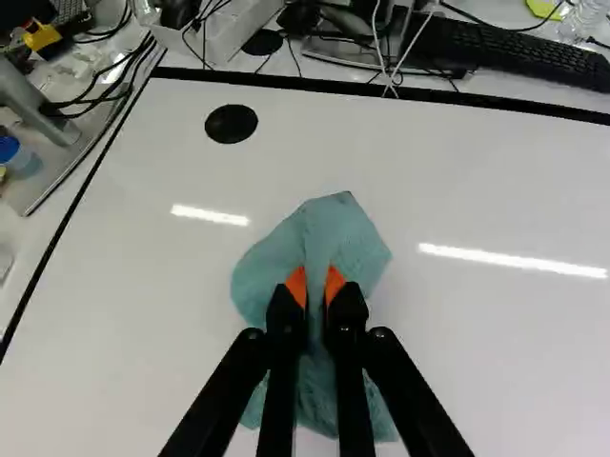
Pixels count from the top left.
Input: How far apart are the spot at pixel (61,409) and the keyboard near (516,52) in real space, point to point? Roughly is fine. Use a full sentence.
Output: The distance separating the spot at pixel (61,409) and the keyboard near (516,52) is roughly 837 mm.
Input: Distance to the spot at pixel (61,77) exceeds distance to the keyboard near (516,52) by how much? Roughly is fine. Use a full sentence.
Output: From the camera, the spot at pixel (61,77) is more distant than the keyboard near (516,52) by 79 mm.
Input: Tell me how far into the scene the spot at pixel (409,130) sits, measured from the camera. Roughly is fine. Use a full sentence.
Output: In camera coordinates, the spot at pixel (409,130) has a depth of 378 mm.
Input: Tell me the distance from the viewpoint to the spot at pixel (508,260). Roughly is fine. Use a full sentence.
Output: The camera sees the spot at pixel (508,260) at a depth of 293 mm.
